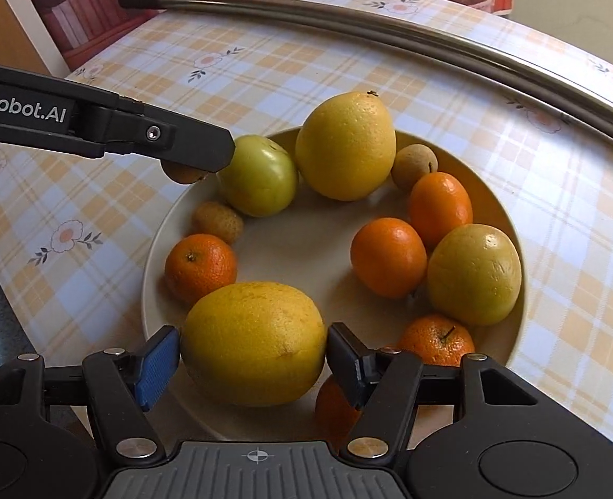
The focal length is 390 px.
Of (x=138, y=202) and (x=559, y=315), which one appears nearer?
(x=559, y=315)

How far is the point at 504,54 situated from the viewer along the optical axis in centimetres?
27.4

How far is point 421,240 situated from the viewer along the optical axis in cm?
20.1

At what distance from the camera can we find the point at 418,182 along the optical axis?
0.205 meters

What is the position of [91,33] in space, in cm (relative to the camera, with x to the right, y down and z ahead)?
(-40.0, -41.8, 58.7)

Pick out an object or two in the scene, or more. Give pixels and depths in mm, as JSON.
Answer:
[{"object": "tangerine", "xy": [331, 403], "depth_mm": 136}, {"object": "held lemon", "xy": [254, 343], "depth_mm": 119}]

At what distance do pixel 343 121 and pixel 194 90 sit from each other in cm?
20.2

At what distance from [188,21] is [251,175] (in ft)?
1.192

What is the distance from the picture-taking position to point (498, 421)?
6.3 centimetres

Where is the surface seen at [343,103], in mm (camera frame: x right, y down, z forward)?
(22, -78, 202)

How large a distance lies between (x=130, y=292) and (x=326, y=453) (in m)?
0.202

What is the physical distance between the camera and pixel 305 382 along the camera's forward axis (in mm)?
126

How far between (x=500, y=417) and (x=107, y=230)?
26.6 cm

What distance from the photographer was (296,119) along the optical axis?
0.293 metres

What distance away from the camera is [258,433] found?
0.157 metres

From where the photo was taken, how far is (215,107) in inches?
12.42

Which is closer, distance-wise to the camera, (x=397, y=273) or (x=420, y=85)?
(x=397, y=273)

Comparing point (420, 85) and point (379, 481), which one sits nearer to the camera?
point (379, 481)
